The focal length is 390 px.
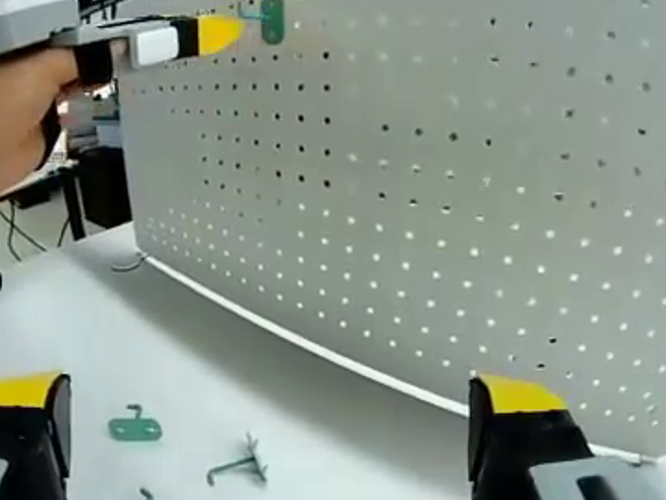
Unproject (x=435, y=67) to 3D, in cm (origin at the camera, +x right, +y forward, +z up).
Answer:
(7.3, 23.4, 11.7)

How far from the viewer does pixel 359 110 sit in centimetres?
27.7

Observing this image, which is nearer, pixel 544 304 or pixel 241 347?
pixel 544 304

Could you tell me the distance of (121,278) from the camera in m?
0.49

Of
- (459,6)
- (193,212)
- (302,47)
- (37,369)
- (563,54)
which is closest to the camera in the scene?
(563,54)

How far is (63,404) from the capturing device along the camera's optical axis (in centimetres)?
8.3

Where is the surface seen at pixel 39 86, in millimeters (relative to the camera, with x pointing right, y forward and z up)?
(-150, 147, 82)

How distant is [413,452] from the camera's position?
0.28 metres

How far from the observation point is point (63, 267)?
1.643 ft

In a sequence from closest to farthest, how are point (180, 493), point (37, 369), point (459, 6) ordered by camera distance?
point (459, 6) < point (180, 493) < point (37, 369)

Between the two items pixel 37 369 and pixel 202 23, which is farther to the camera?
pixel 37 369

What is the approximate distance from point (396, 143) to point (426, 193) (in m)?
0.04

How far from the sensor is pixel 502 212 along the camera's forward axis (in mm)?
248

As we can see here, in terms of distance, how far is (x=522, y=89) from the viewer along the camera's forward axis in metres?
0.21

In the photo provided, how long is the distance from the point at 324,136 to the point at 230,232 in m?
0.17

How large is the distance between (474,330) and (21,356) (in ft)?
1.47

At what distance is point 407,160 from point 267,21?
0.17 metres

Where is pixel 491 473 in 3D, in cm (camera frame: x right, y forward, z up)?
(3.8, 7.4, -5.1)

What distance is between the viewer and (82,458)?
0.773 ft

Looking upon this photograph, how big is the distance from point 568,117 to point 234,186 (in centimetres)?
30.7

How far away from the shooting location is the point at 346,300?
0.35 meters

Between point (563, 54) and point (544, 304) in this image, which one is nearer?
point (563, 54)

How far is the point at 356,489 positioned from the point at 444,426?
9.8 centimetres
